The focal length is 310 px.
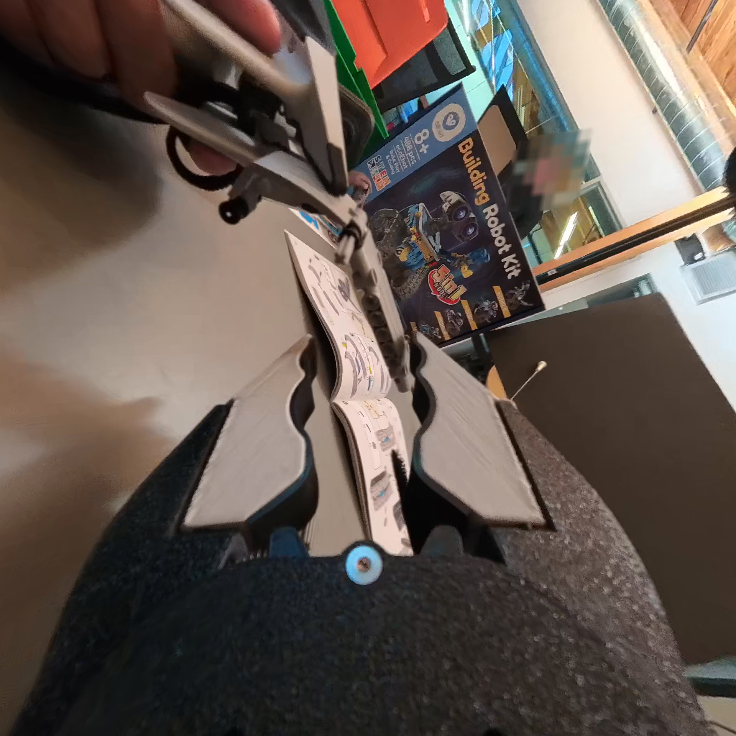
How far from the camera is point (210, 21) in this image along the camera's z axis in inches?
3.83

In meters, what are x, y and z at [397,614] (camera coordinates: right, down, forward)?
(0.004, 0.037, 0.046)

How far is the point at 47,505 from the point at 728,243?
440.9 cm

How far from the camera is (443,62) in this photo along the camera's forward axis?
3.503 ft

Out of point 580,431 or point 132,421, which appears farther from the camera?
point 580,431

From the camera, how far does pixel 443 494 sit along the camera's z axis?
6.7 cm

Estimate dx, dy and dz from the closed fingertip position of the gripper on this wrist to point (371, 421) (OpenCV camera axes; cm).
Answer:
(0.4, 6.8, 15.4)

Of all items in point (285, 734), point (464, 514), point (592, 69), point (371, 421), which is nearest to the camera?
point (285, 734)

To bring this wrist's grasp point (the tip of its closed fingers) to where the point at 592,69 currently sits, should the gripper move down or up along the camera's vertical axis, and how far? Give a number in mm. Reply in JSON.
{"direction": "up", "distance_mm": 3120}

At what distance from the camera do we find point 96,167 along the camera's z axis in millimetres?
155

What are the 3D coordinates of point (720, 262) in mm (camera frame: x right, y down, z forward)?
(3232, -968, 2831)

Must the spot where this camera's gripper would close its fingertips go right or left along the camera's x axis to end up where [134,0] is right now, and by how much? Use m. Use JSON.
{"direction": "left", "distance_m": 0.081}

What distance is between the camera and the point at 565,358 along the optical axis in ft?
1.521

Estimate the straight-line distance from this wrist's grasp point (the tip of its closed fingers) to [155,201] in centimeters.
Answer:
15.1

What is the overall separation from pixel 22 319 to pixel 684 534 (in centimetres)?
62.1

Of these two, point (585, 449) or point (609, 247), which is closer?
point (585, 449)

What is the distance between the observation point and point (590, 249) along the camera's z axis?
210.4cm

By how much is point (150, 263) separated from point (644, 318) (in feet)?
2.037

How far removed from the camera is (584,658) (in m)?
0.042

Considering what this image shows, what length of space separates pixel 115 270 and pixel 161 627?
0.158 metres

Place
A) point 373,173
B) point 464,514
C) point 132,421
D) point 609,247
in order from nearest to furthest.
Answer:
point 464,514
point 132,421
point 373,173
point 609,247

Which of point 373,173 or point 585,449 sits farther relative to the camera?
point 373,173

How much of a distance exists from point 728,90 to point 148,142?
4898 mm

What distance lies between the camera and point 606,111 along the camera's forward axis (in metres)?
3.190

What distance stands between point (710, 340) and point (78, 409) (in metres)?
4.315

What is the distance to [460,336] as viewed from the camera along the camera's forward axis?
1.540ft

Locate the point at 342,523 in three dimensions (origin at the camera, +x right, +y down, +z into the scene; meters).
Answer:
(-0.020, 0.118, 0.233)
